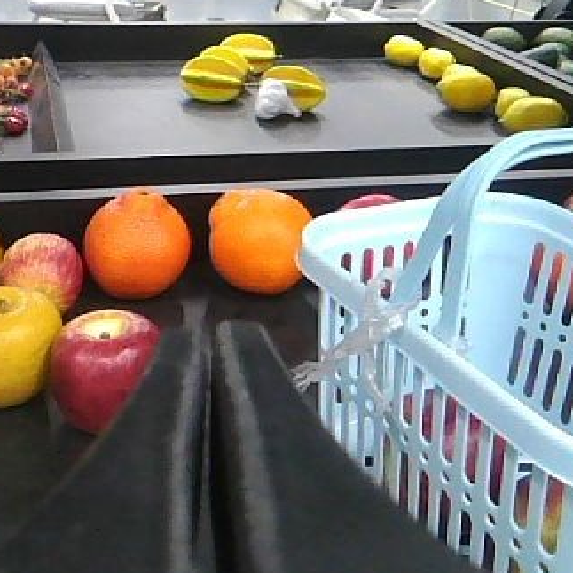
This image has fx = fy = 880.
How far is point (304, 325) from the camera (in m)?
0.73
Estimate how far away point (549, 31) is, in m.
1.68
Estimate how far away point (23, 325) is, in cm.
59.7
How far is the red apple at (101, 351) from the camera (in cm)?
56.7
